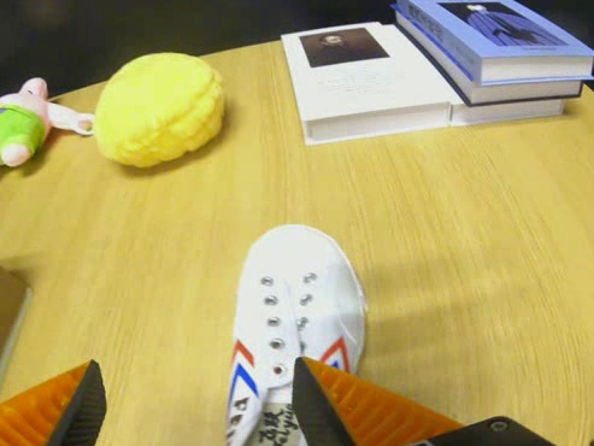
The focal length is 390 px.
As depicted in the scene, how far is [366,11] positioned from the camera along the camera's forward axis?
25.53 inches

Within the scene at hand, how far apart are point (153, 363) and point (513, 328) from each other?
0.277 metres

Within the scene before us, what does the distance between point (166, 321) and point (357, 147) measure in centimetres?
27.3

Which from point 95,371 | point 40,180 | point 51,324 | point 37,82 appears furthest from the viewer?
point 37,82

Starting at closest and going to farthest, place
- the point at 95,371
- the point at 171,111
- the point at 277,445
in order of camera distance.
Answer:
the point at 95,371 → the point at 277,445 → the point at 171,111

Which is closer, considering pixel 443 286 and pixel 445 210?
pixel 443 286

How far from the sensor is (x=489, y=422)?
0.085 meters

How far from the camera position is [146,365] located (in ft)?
0.908

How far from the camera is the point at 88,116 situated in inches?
21.67

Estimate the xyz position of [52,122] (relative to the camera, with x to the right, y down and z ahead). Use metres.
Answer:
(-0.388, -0.190, 0.532)

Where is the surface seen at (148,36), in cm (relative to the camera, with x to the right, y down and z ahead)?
(-28.2, -44.1, 68.5)

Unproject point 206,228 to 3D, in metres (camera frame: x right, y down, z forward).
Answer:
(-0.086, 0.006, 0.371)

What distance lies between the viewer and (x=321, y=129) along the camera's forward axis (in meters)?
0.414

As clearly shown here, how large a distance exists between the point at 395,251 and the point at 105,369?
0.860 ft

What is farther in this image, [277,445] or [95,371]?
[277,445]

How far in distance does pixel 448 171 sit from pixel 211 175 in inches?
9.85

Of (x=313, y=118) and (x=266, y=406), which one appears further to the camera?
(x=313, y=118)

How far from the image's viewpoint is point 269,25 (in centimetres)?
67.9

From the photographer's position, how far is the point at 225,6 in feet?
2.105

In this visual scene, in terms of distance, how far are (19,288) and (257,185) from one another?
0.913 feet

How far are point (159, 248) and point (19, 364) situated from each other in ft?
0.635

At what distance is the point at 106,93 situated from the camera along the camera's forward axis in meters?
0.397

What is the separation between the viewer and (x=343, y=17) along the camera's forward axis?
662 mm
